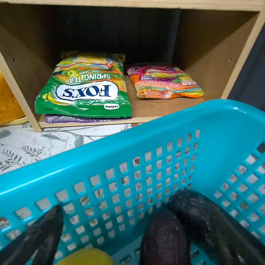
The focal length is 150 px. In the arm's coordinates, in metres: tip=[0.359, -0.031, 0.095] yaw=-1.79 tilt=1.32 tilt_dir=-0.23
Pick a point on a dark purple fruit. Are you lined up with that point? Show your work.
Dark purple fruit: pixel (164, 238)
Spot straight below the gripper: (131, 248)
Offset right in the picture ≈ 0.023 m
Offset up in the picture ≈ -0.005 m (measured parallel to the ground, though from here the point appears above the landing spot)
Picture right, in the arm's axes = (cos(yaw), sin(yaw)) = (cos(-1.79), sin(-1.79)) = (-0.217, -0.976)
Picture up, in the arm's axes = (-sin(yaw), cos(yaw)) = (0.976, -0.217)
Move = offset right · picture right + offset up · picture up = 0.023 · (-0.217, -0.976) + (-0.005) · (0.976, -0.217) = (-0.010, -0.021) m
Target = tip + move = (0.359, -0.031) + (-0.010, -0.021) = (0.349, -0.052) m
Distance to move = √((-0.010)² + (-0.021)²) = 0.023 m
Lined up (within 0.02 m)? 0.023 ≥ 0.02, so no
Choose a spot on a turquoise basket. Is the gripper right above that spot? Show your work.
Turquoise basket: pixel (219, 128)
Spot straight below the gripper: (131, 248)
Offset right in the picture ≈ 0.077 m
Offset up in the picture ≈ 0.066 m
Picture right, in the arm's axes = (cos(yaw), sin(yaw)) = (cos(-1.79), sin(-1.79)) = (-0.217, -0.976)
Picture up, in the arm's axes = (-sin(yaw), cos(yaw)) = (0.976, -0.217)
Move = offset right · picture right + offset up · picture up = 0.077 · (-0.217, -0.976) + 0.066 · (0.976, -0.217) = (0.048, -0.089) m
Target = tip + move = (0.359, -0.031) + (0.048, -0.089) = (0.407, -0.120) m
Distance to move = √(0.048² + (-0.089)²) = 0.101 m
Lined up (within 0.02 m)? 0.101 ≥ 0.02, so no
